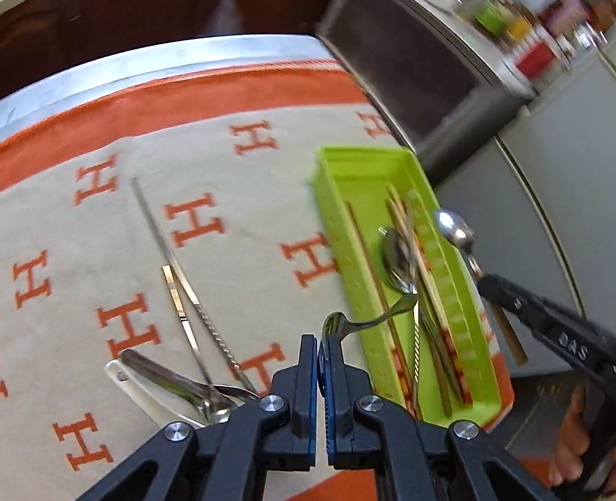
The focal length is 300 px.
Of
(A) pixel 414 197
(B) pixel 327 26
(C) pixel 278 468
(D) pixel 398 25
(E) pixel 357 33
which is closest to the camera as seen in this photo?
(C) pixel 278 468

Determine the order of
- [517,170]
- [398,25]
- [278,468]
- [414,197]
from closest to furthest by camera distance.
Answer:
[278,468] → [414,197] → [517,170] → [398,25]

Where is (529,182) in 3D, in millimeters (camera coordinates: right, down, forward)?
(458, -150, 495)

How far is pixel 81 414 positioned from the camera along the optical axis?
172mm

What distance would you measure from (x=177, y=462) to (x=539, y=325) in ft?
0.61

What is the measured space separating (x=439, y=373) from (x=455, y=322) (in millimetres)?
57

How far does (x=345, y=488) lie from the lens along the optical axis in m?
0.21

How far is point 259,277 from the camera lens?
0.867ft

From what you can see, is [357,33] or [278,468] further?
[357,33]

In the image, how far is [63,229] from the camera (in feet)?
0.73

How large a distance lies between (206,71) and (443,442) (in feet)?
1.46

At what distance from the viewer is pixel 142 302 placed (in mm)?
225

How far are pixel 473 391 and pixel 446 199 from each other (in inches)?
22.06

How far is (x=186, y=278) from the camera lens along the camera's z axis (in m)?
0.24

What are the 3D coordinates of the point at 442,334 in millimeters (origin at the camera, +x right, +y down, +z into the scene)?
(143, 87, 289)

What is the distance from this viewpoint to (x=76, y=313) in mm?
202

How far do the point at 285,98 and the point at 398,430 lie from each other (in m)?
0.39

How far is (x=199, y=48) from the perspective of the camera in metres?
0.36

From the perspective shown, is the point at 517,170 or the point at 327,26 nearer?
the point at 517,170

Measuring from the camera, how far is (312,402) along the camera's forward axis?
3.02 inches

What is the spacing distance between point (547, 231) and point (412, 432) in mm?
642

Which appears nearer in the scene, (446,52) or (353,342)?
(353,342)

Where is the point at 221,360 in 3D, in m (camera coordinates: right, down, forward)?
(-0.071, 0.089, 0.229)
